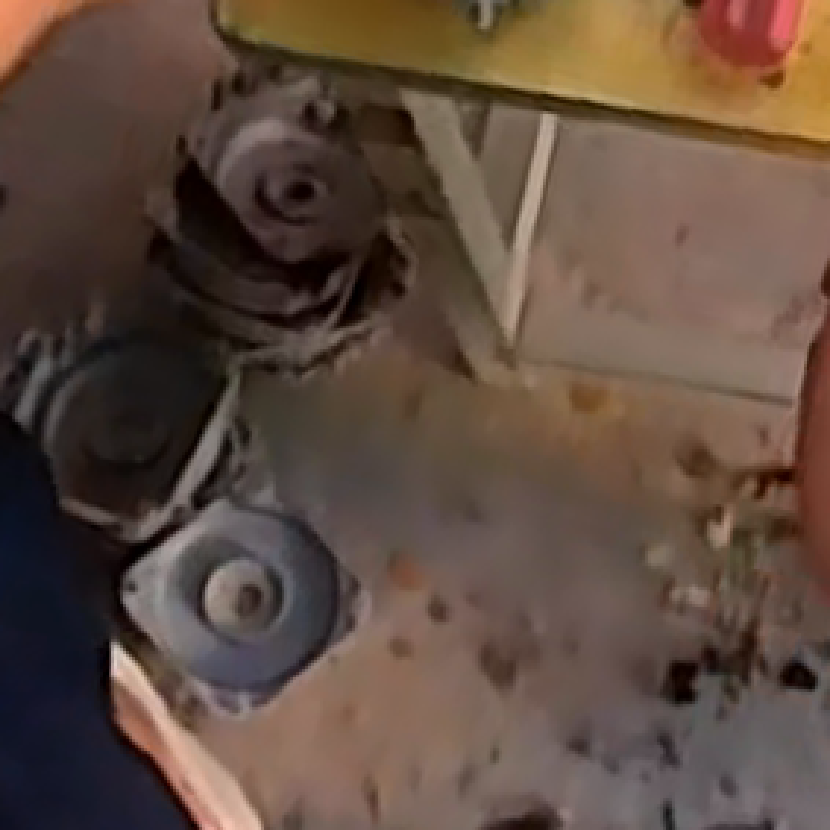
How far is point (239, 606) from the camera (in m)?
0.933
